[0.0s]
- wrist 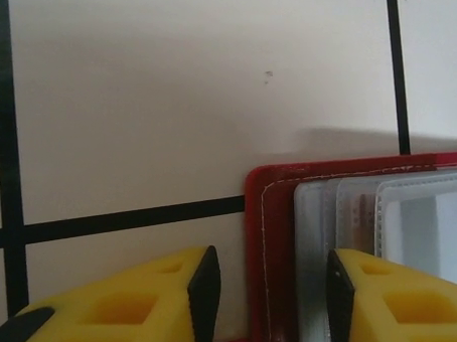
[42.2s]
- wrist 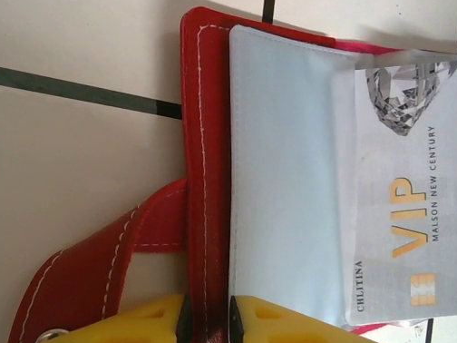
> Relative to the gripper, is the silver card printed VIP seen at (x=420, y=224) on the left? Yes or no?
no
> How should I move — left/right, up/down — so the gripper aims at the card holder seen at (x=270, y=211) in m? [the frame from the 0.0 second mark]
left by 0.00 metres, then up by 0.01 metres
